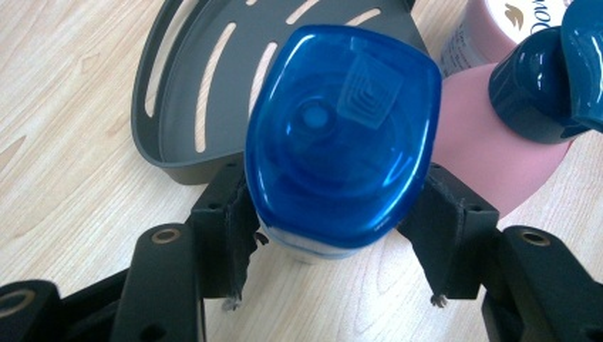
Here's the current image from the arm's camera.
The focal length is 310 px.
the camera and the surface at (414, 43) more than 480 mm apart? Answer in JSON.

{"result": false}

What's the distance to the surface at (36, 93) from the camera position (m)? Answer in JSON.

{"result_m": 0.240}

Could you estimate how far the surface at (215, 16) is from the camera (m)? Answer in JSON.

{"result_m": 0.258}

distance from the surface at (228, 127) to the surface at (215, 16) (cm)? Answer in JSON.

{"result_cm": 10.4}

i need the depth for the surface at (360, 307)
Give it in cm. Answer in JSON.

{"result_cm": 19.5}

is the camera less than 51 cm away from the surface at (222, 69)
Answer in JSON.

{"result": true}

